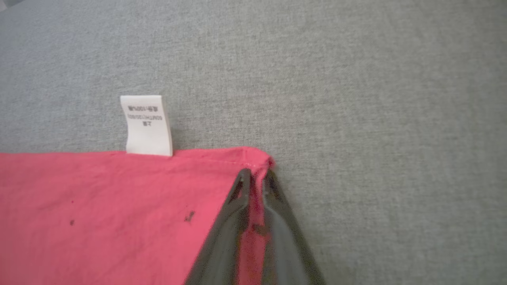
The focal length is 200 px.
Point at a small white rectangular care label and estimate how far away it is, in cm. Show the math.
Location: (148, 141)
Edges: (143, 95), (149, 154)
Apparent size = sqrt((149 - 143)^2 + (154 - 95)^2) = 59 px
Physical size: about 3.3 cm
Depth = focal length * physical size / apparent size = 200 * 3.3 / 59 = 11.2 cm
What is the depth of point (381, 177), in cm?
9.7
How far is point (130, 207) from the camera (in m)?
0.106
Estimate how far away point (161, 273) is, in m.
0.097
